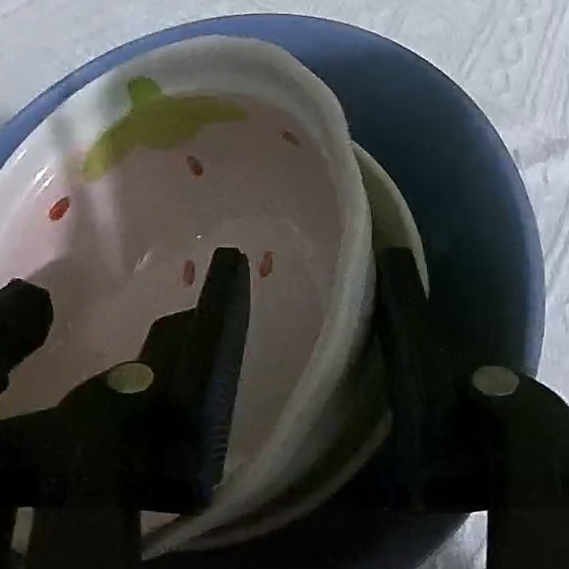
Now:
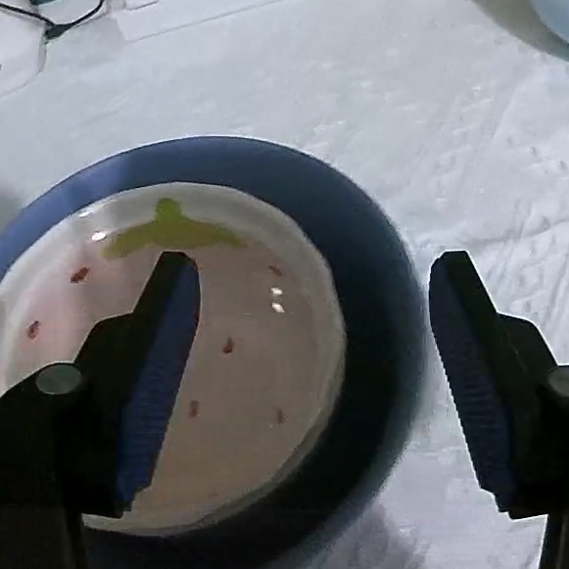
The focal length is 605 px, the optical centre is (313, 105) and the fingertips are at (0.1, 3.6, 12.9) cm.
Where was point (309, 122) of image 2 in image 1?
[349, 15]
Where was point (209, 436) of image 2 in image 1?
[254, 389]
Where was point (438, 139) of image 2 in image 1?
[499, 27]
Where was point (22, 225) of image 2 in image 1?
[1, 143]
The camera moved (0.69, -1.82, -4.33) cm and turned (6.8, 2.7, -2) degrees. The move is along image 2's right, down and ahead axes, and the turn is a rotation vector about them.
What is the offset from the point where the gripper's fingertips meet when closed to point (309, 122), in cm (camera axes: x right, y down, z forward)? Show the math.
Match in image 1: (349, 15)
Lens distortion: small
Without the rotation = (349, 15) rotated by (-6.8, -2.7, 2) degrees = (322, 88)
Shift in y = 88 - 122 = -34 px
Pixels from centre = 88 - 105 = -17 px
Depth = (focal length * move down - pixels from centre * move ahead) / shift = (605 * (-1.82) - (-17) * (-4.33)) / (-34) = (-1101.1 - 73.61) / (-34) = -1174.71 / (-34) = 34.6 cm
Right of the camera = (x - centre x) * depth / focal length = (309 - 313) * 34.6 / 605 = -0.2 cm
Down from the camera = (y - centre y) * depth / focal length = (122 - 105) * 34.6 / 605 = 1.0 cm
From the fingertips = (right, down, depth) - fingertips = (-0.2, 1.0, 34.6) - (0.1, 3.6, 12.9) = (-0.3, -2.6, 21.7) cm
Is that point where the fingertips would close? no
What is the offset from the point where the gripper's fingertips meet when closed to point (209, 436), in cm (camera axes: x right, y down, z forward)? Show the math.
Match in image 1: (254, 389)
Lens distortion: too large to triangulate
Depth ≈ 18.0 cm
Right of the camera ≈ -3.5 cm
Down from the camera ≈ 11.2 cm
From the fingertips = (right, down, depth) - fingertips = (-3.5, 11.2, 18.0) - (0.1, 3.6, 12.9) = (-3.6, 7.6, 5.1) cm
Is that point where the fingertips would close? no
